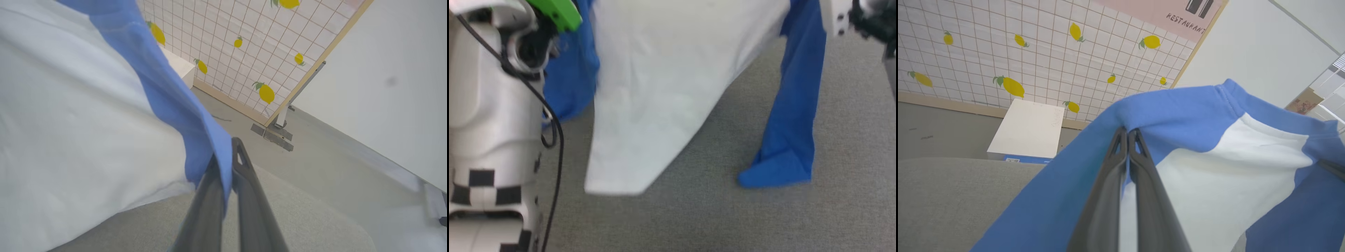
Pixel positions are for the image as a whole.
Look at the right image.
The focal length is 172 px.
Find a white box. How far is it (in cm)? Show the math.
Position in the image: (1027, 128)
Opposite edges: (999, 127), (1059, 139)
Size in the image = sqrt((1059 - 999)**2 + (139 - 127)**2) = 61 px
Actual size ~ 21.6 cm
Distance from the camera = focal length * actual size / size in the image = 172 * 21.6 / 61 = 60.9 cm
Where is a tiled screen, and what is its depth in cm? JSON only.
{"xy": [1002, 46], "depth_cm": 58.6}
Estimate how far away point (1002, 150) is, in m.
0.564
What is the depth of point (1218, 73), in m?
0.972
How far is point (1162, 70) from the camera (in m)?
0.729
